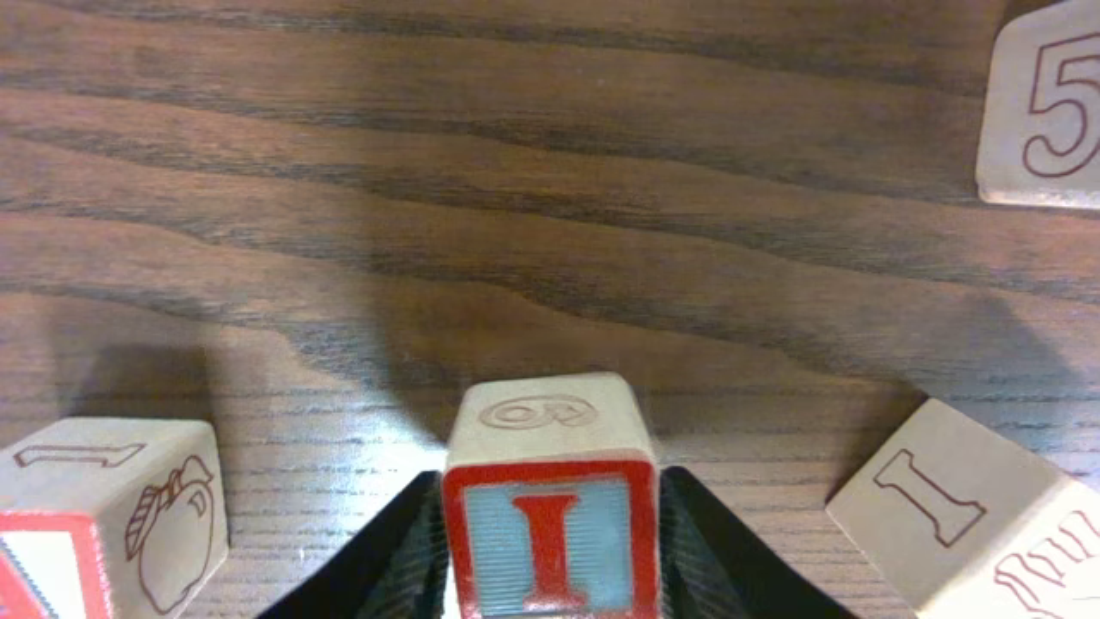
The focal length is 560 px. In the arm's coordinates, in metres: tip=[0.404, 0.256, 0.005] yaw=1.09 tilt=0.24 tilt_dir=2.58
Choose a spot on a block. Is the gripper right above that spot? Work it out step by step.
Block: pixel (552, 470)
Spot straight below the gripper: (543, 512)
Error right in the picture ≈ 0.001 m
Error up in the picture ≈ 0.016 m
Picture right, in the arm's axes = (cos(yaw), sin(yaw)) = (cos(1.09), sin(1.09)) = (0.462, 0.887)
Picture up, in the arm's axes = (-sin(yaw), cos(yaw)) = (-0.887, 0.462)
Move = error right * picture right + error up * picture up = 0.001 * (0.462, 0.887) + 0.016 * (-0.887, 0.462) = (-0.014, 0.008) m
Target = tip + move = (0.404, 0.256) + (-0.014, 0.008) = (0.390, 0.264) m
Distance to move = sqrt((-0.014)^2 + 0.008^2) = 0.016 m
Lined up (within 0.02 m)? 0.016 < 0.02, so yes
